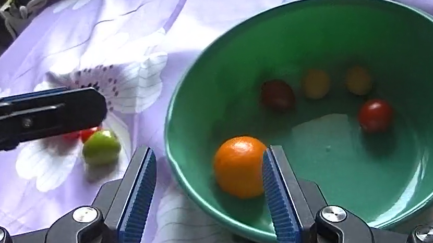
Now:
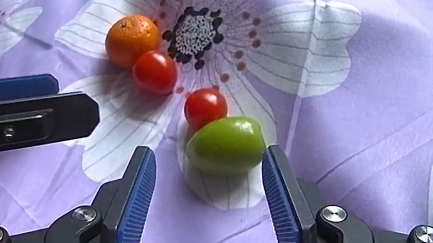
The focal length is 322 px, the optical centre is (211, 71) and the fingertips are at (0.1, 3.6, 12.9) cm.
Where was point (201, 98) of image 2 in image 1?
[89, 130]
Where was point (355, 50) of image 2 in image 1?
[166, 76]
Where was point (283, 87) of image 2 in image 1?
[129, 111]
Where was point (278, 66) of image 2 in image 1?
[126, 101]
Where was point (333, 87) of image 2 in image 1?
[153, 101]
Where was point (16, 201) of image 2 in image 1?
[0, 210]
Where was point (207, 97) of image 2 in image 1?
[92, 128]
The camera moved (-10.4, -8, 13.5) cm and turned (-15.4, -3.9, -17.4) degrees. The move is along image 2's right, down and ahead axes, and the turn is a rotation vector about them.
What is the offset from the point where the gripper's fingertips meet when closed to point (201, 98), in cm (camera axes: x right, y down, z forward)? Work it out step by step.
In image 1: (89, 130)
Lens distortion: small
With the camera's turn undone = (89, 130) rotated by (15.4, 3.9, 17.4) degrees = (114, 9)
Parallax in y = 9 − 98 = -89 px
Pixels from centre = 9 − 71 = -62 px
Depth = (focal length × move down − pixels from centre × move ahead) / parallax = (322 × (-8) − (-62) × 13.5) / (-89) = (-2576 − (-837)) / (-89) = -1739 / (-89) = 19.5 cm
Right of the camera = (x − centre x) × depth / focal length = (201 − 211) × 19.5 / 322 = -0.6 cm
Down from the camera = (y − centre y) × depth / focal length = (98 − 71) × 19.5 / 322 = 1.6 cm
From the fingertips = (right, down, depth) − fingertips = (-0.6, 1.6, 19.5) − (0.1, 3.6, 12.9) = (-0.7, -2.0, 6.6) cm
Would the fingertips close on that exact spot? no
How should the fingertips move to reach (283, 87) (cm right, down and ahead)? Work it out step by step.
In image 1: (129, 111)
Lens distortion: small
With the camera's turn undone = (129, 111) rotated by (15.4, 3.9, 17.4) degrees = (156, 2)
Parallax in x = 156 − 283 = -127 px
Pixels from centre = 156 − 211 = -55 px
Depth = (focal length × move right − pixels from centre × move ahead) / parallax = (322 × (-10.4) − (-55) × 13.5) / (-127) = (-3348.8 − (-742.5)) / (-127) = -2606.3 / (-127) = 20.5 cm
Right of the camera = (x − centre x) × depth / focal length = (283 − 211) × 20.5 / 322 = 4.6 cm
Down from the camera = (y − centre y) × depth / focal length = (87 − 71) × 20.5 / 322 = 1.0 cm
From the fingertips = (right, down, depth) − fingertips = (4.6, 1.0, 20.5) − (0.1, 3.6, 12.9) = (4.5, -2.6, 7.6) cm
Would the fingertips close on that exact spot? no
